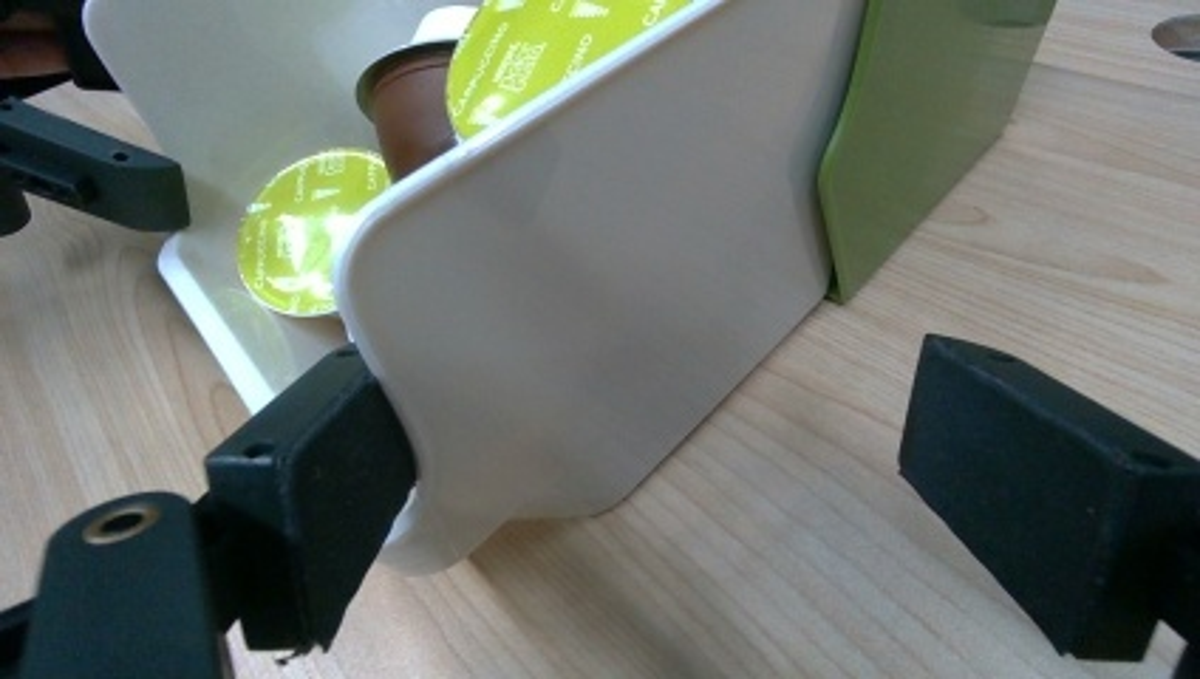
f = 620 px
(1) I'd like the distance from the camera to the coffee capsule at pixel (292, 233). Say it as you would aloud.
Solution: seventeen centimetres
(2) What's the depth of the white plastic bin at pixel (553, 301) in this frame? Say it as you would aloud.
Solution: ten centimetres
